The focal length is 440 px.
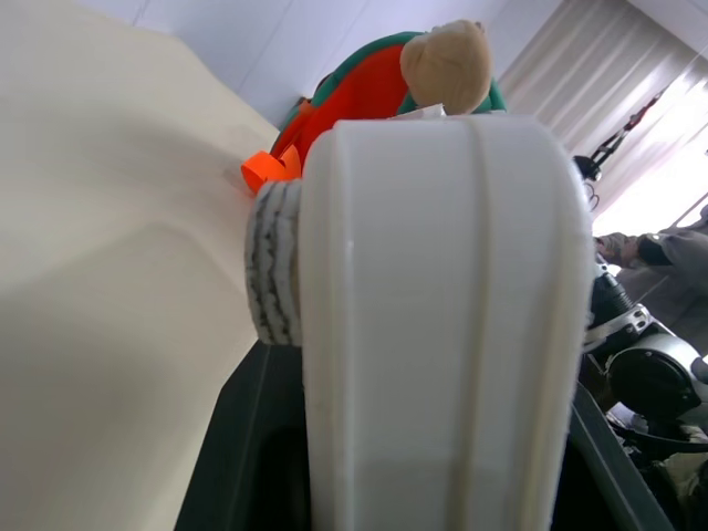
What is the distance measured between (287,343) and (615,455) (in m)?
0.052

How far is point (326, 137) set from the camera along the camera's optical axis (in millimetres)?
62

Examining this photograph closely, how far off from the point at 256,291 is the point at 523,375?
0.039 metres

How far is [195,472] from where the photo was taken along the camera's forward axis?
5.8 cm

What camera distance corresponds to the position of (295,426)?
6.1cm

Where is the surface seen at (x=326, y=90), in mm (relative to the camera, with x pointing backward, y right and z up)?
(-433, -27, 177)

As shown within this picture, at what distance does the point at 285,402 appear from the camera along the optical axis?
0.209ft

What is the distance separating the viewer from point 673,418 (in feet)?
1.043

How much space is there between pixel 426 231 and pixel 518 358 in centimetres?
2.2

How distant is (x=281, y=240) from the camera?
6.0 cm

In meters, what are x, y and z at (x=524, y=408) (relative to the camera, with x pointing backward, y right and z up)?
(-0.061, 0.024, -0.020)

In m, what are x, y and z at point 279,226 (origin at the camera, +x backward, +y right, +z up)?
(-0.060, -0.010, 0.006)

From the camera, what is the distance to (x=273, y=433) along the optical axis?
0.060 m

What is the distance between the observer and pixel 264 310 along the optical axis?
6.1 cm

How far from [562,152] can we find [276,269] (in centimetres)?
4.3

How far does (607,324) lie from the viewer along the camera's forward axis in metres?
0.331
